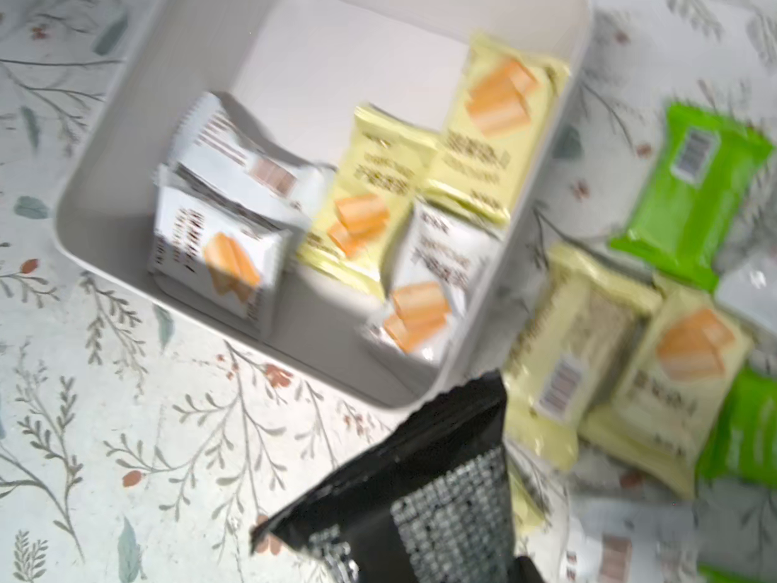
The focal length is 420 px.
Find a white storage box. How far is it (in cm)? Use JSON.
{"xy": [312, 40], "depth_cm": 24.7}
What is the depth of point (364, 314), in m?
0.220
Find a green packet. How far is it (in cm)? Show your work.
Pixel: (715, 150)
Edge pixels: (660, 270), (726, 117)
Size in pixels = sqrt((726 - 660)^2 + (270 - 117)^2) = 167 px
Real size: about 7.6 cm
Distance = focal length * real size / size in pixels = 420 * 7.6 / 167 = 19.1 cm
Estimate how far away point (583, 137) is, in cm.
22.5
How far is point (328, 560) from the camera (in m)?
0.068
